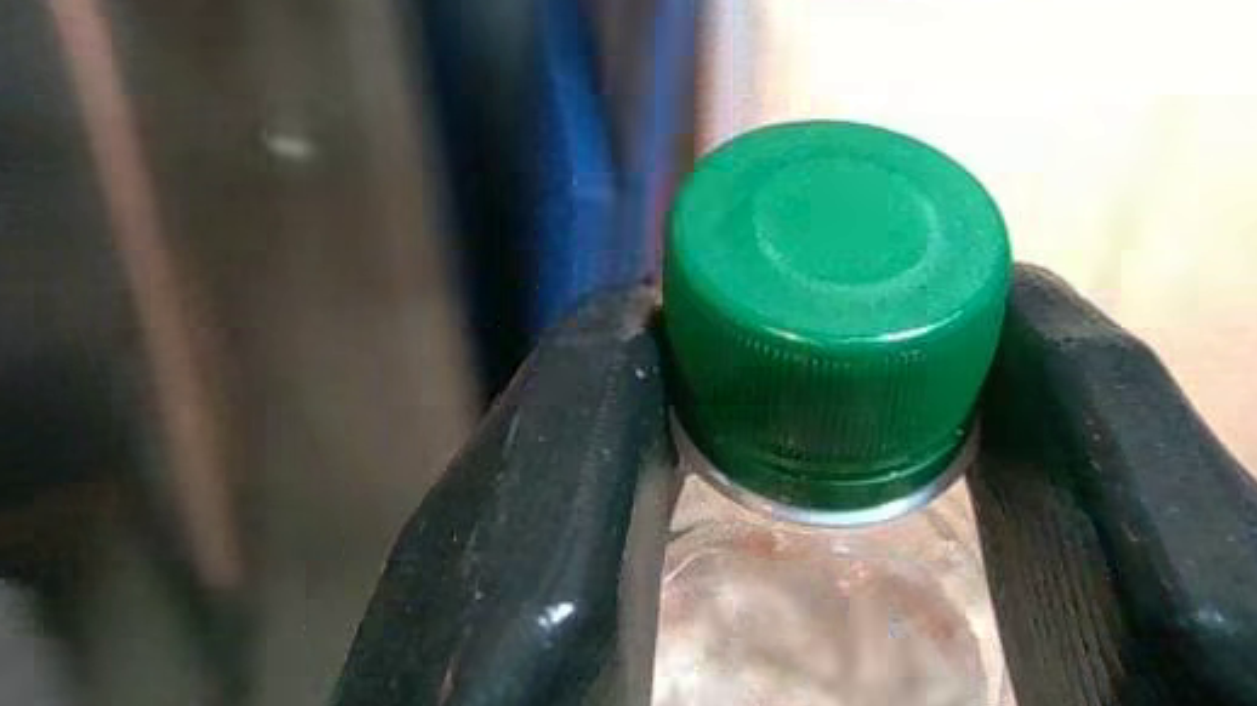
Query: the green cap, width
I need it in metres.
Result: 0.026 m.
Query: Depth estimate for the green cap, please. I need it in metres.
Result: 0.076 m.
